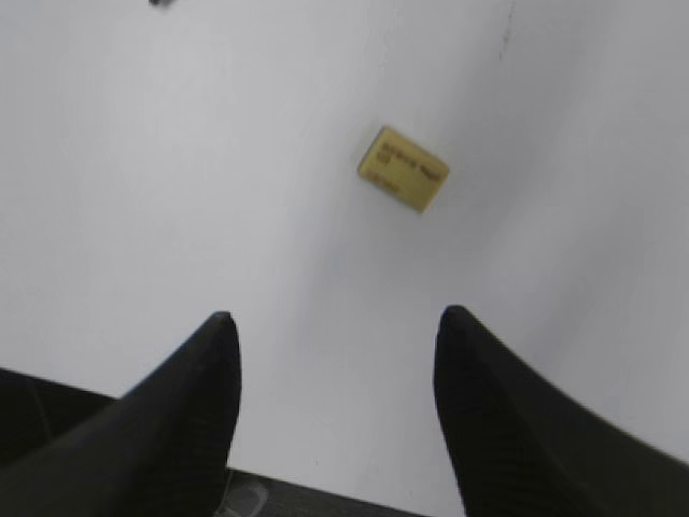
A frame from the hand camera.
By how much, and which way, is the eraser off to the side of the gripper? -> Right by 3 centimeters.
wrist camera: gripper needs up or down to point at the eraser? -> Up.
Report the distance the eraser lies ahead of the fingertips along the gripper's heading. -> 10 centimeters.
